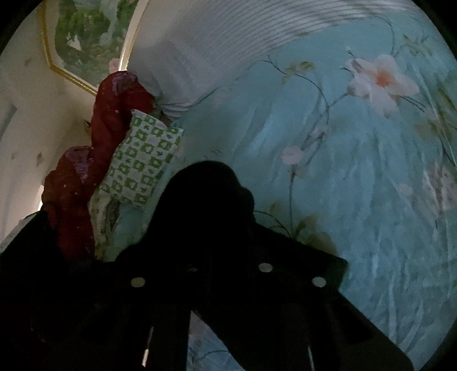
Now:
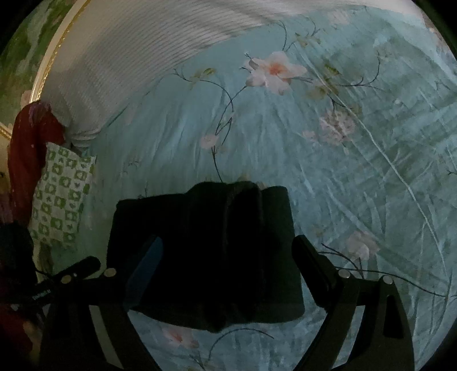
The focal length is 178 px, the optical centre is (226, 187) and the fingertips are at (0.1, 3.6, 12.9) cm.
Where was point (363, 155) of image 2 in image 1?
[448, 249]
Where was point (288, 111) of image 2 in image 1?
[391, 145]
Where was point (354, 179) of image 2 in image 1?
[423, 279]
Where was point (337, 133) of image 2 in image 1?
[436, 204]
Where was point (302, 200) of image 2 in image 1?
[359, 278]
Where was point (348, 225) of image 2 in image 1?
[383, 331]
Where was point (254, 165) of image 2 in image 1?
[330, 210]
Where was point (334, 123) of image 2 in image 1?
[437, 185]
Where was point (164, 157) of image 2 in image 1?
[245, 158]
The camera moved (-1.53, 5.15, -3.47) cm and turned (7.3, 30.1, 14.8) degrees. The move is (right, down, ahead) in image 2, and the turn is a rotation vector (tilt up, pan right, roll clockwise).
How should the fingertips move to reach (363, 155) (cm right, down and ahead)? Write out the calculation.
Same point in image 1: (448, 249)
Lens distortion: too large to triangulate
Depth ≈ 14.8 cm
Right of the camera ≈ 14.8 cm
Down from the camera ≈ -3.5 cm
Offset = (right, down, depth) - fingertips = (14.8, -3.5, 14.8) - (0.1, 3.6, 12.9) = (14.7, -7.1, 1.9) cm
Would closing now pinch that exact spot? no
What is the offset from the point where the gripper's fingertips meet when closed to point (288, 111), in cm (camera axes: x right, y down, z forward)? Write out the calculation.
Same point in image 1: (391, 145)
Lens distortion: too large to triangulate
Depth ≈ 21.0 cm
Right of the camera ≈ 8.3 cm
Down from the camera ≈ -10.1 cm
Offset = (right, down, depth) - fingertips = (8.3, -10.1, 21.0) - (0.1, 3.6, 12.9) = (8.2, -13.7, 8.1) cm
Would closing now pinch that exact spot? no
